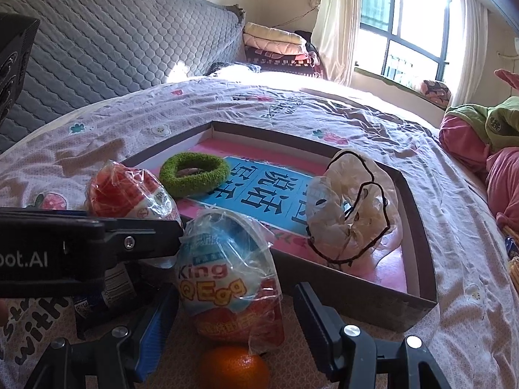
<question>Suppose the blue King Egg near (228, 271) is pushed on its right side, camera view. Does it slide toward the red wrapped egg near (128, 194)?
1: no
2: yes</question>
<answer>2</answer>
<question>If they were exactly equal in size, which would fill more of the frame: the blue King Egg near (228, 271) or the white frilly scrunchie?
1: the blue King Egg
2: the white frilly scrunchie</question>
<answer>1</answer>
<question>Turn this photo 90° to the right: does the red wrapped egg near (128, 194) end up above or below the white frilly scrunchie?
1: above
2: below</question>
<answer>1</answer>
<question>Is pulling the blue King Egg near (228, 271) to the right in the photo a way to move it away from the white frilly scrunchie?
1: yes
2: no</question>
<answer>2</answer>
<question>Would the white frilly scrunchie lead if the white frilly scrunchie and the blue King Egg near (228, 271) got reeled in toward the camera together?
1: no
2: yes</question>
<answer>1</answer>
